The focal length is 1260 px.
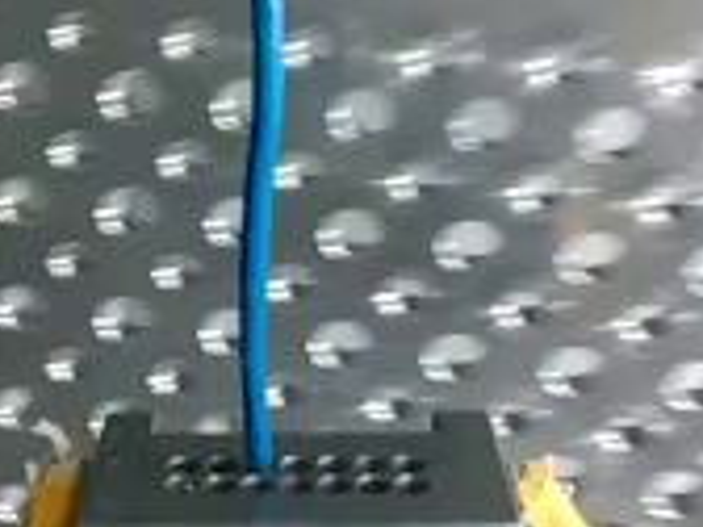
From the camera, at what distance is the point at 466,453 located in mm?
125

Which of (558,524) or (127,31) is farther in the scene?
(127,31)

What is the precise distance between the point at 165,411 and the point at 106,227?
0.117 ft

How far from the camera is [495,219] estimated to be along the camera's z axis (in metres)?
0.210

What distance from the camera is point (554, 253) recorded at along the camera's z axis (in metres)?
0.210

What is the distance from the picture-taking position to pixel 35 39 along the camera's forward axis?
213mm

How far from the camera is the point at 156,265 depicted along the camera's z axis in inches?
8.68

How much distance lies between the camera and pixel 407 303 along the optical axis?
0.707 feet

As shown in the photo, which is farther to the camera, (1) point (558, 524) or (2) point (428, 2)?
(2) point (428, 2)

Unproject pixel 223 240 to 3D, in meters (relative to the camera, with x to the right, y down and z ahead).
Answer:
(-0.022, -0.004, 0.217)

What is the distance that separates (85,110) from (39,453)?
0.218ft

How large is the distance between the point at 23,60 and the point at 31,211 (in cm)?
2.6

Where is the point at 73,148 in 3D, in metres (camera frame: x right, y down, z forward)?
(-0.048, -0.020, 0.217)

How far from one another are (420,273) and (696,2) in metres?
0.060

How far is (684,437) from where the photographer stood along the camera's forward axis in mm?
214

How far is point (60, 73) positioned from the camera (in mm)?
214

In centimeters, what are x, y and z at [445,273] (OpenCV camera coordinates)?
(1.6, 0.2, 21.3)

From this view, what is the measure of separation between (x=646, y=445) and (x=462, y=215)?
0.050 m

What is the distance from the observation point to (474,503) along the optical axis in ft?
0.386

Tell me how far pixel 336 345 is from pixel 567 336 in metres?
0.039
